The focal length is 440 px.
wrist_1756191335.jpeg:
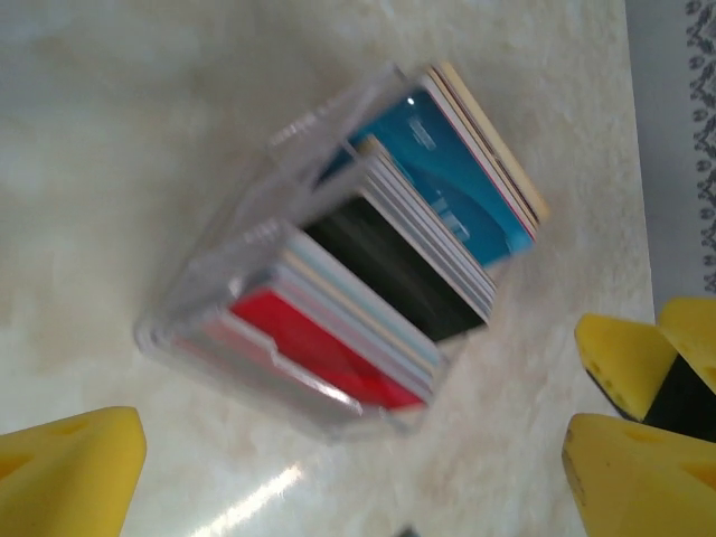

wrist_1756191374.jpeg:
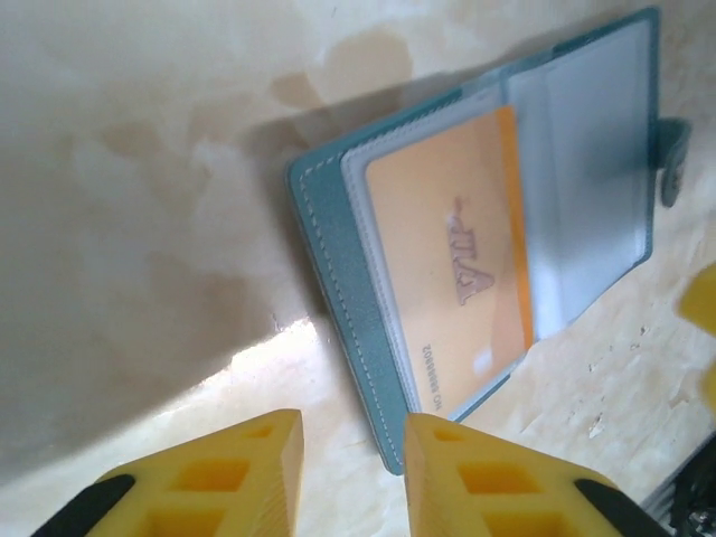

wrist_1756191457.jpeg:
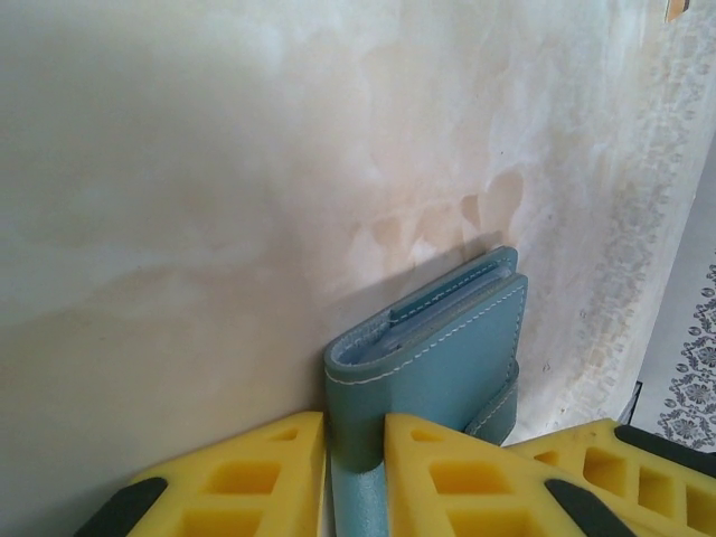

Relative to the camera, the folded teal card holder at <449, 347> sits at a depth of 4 in.
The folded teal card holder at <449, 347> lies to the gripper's right.
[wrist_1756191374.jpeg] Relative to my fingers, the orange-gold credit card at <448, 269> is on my right.
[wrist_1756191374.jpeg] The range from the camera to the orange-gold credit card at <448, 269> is 5 in.
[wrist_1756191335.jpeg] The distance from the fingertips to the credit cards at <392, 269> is 3 in.
